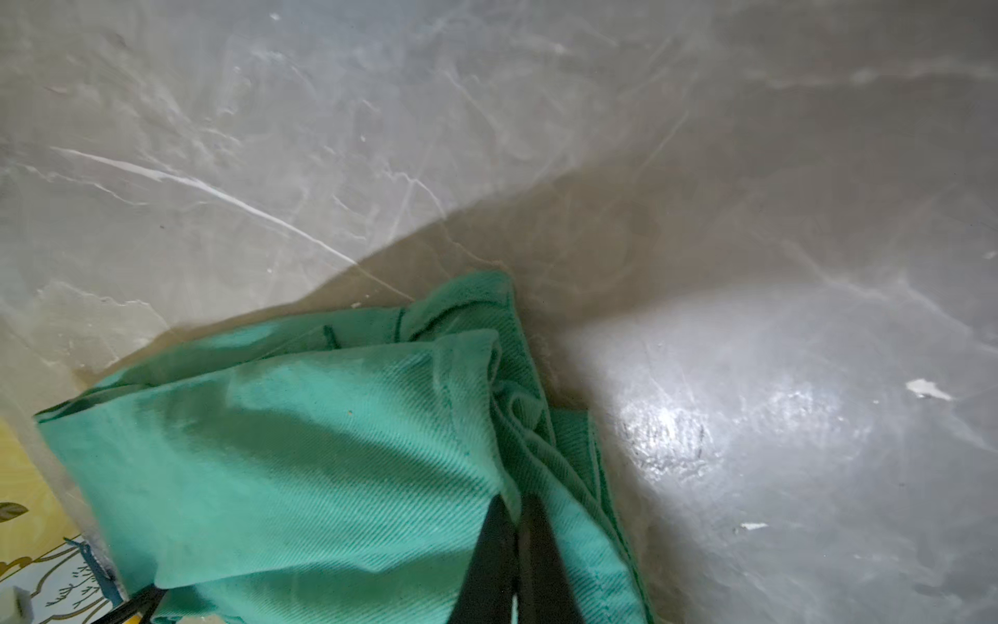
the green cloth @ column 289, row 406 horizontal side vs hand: left
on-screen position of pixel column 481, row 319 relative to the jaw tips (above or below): above
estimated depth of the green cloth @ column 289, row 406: 16.5 centimeters
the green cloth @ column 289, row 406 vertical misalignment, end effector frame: 2.2 centimeters down
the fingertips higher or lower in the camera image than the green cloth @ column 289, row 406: lower
